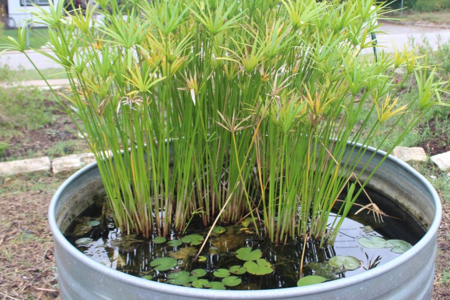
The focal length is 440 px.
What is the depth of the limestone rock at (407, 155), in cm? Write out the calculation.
Edge pixels: (391, 153), (426, 155)
Physical span ≈ 27.8 cm
Apparent span = √((426 − 391)² + (155 − 153)²) = 35 px
Depth = focal length × physical span / apparent span = 440 × 27.8 / 35 = 349.5 cm
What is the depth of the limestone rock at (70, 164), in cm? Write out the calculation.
Edge pixels: (51, 166), (95, 159)
Physical span ≈ 33.3 cm
Apparent span = √((95 − 51)² + (166 − 159)²) = 45 px
Depth = focal length × physical span / apparent span = 440 × 33.3 / 45 = 325.6 cm
